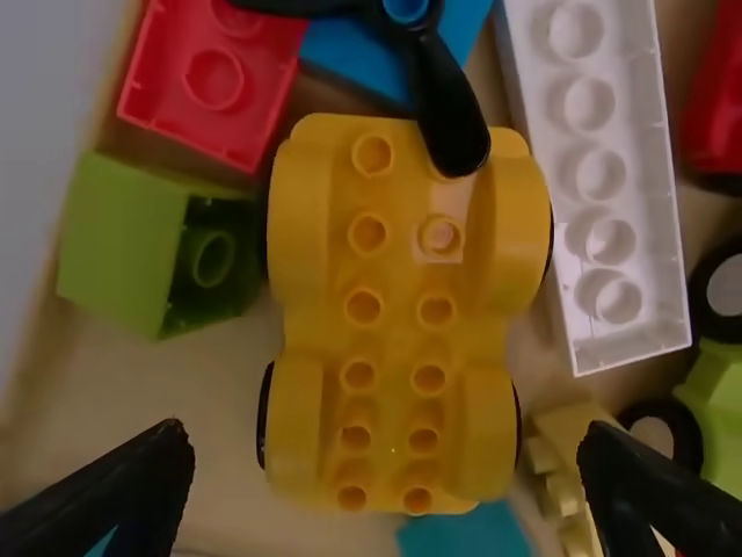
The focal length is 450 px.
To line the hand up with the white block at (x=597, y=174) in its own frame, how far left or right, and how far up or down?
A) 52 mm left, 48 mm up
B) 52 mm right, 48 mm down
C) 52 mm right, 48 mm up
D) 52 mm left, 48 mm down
C
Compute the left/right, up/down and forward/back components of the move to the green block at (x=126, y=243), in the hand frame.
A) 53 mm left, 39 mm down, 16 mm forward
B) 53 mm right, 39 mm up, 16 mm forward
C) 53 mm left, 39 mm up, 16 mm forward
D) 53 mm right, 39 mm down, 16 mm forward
C
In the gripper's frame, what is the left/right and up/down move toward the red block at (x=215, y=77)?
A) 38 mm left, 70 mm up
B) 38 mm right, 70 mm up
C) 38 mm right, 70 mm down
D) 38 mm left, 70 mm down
A
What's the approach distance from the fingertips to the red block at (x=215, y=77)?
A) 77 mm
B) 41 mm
B
